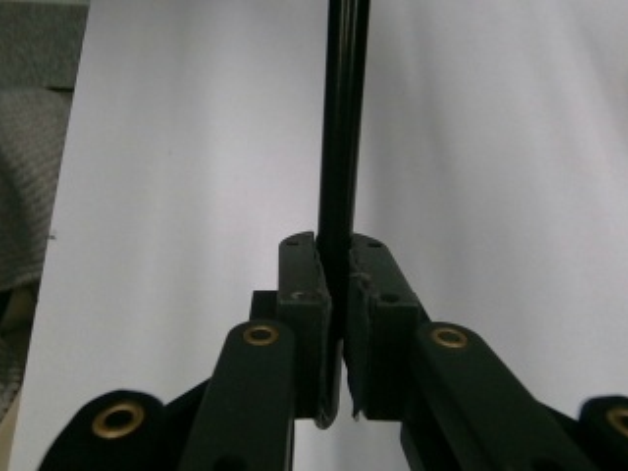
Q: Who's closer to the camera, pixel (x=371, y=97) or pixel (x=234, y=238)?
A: Pixel (x=234, y=238) sits closer.
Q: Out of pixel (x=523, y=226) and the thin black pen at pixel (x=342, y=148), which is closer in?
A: Pretty sure it's the thin black pen at pixel (x=342, y=148).
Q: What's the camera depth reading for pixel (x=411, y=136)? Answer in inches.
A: 8.2 in, roughly.
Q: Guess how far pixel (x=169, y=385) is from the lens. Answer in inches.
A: The depth is 5.9 in.
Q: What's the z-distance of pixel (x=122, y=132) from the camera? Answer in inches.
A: About 7.2 in.
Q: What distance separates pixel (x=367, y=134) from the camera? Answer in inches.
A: 8.0 in.
